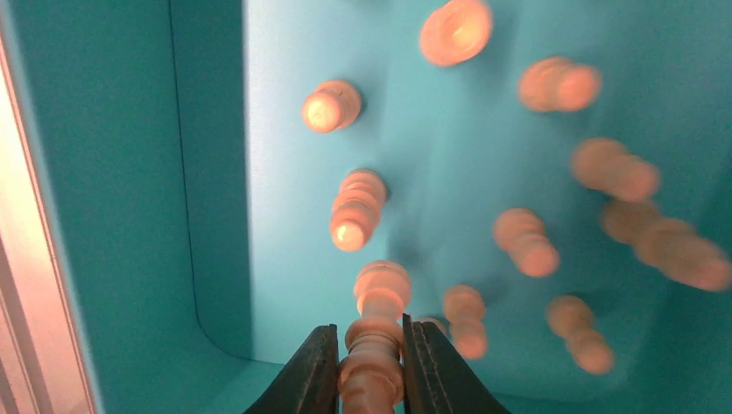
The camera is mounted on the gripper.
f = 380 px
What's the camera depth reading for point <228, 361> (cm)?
16.5
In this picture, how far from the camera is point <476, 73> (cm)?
11.8
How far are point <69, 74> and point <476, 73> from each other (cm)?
10.8
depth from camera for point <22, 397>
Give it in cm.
18.2
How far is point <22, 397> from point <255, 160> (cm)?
17.5
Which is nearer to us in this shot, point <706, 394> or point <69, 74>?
point <69, 74>
